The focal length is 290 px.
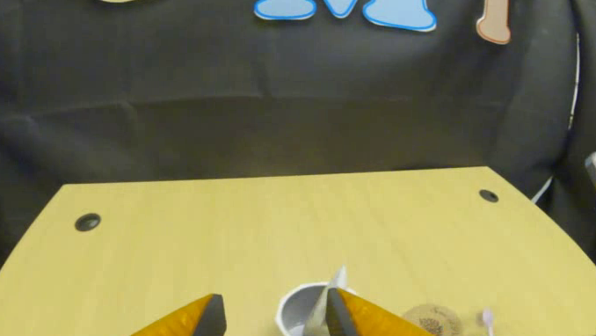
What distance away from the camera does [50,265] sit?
1.027 feet

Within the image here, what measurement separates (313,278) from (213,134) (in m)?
0.441

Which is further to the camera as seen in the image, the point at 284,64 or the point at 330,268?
the point at 284,64

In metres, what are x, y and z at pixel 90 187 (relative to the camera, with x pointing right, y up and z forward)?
(-0.506, -0.052, 0.547)

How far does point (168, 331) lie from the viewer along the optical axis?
0.094 meters

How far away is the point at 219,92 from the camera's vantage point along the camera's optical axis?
607mm

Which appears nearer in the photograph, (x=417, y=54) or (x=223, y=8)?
(x=223, y=8)

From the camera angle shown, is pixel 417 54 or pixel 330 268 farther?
pixel 417 54

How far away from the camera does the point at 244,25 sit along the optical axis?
55.6 cm

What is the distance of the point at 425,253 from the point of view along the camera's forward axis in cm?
44.5

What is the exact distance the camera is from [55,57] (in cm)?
47.1

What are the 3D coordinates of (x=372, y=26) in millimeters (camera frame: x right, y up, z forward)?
(187, 386, 580)

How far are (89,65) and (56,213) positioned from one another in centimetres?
42.4

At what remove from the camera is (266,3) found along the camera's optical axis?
0.537 metres

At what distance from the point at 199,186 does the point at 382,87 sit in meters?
0.517

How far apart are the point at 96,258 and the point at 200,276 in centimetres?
19.8

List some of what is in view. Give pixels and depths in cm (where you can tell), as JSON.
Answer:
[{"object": "coaster", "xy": [432, 319], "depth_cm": 31.2}, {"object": "toothpaste tube", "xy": [320, 313]}]

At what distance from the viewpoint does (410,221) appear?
0.533m
